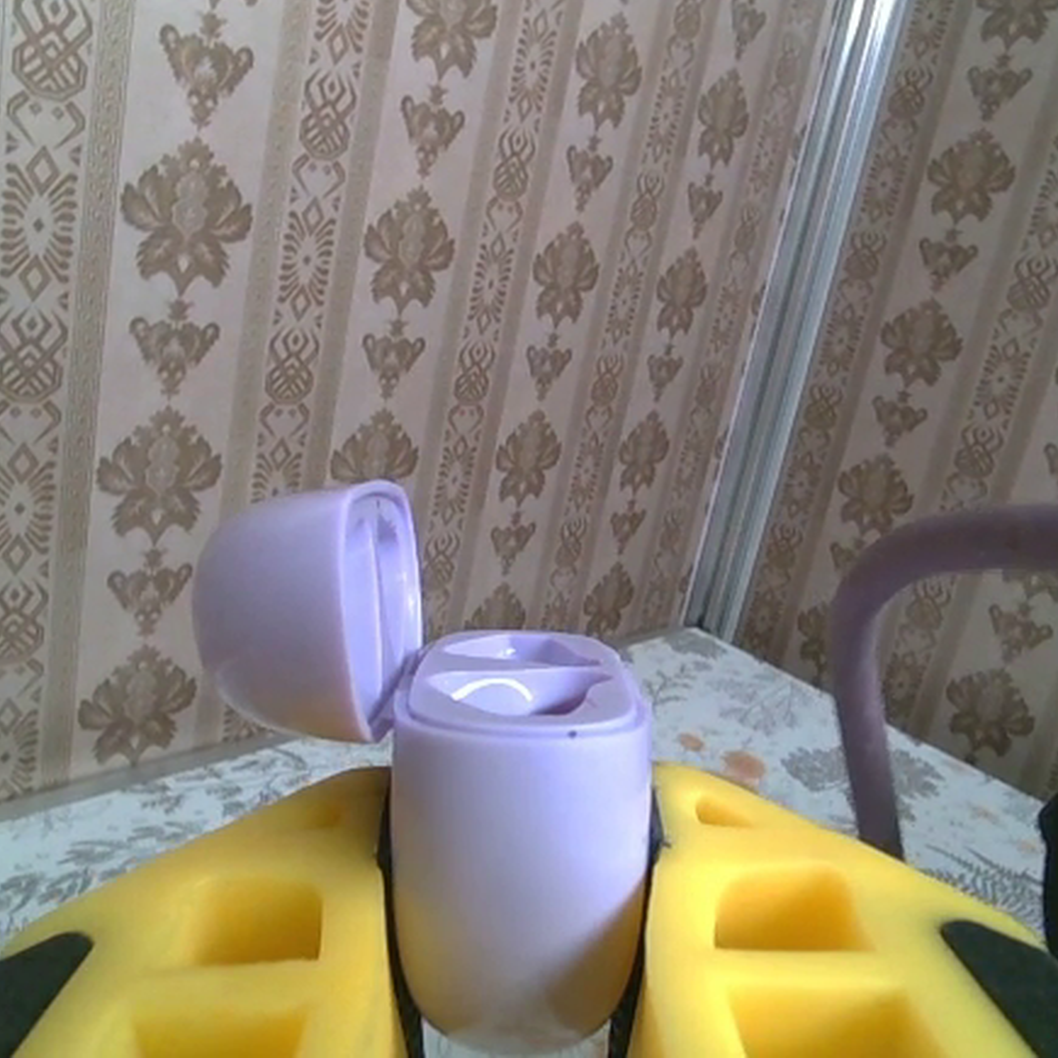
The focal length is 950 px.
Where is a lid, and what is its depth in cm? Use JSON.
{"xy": [305, 577], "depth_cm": 7.0}
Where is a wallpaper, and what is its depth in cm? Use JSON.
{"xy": [1047, 327], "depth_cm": 72.1}
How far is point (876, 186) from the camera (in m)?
0.810
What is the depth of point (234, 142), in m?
0.472
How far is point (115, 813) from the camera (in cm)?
47.5
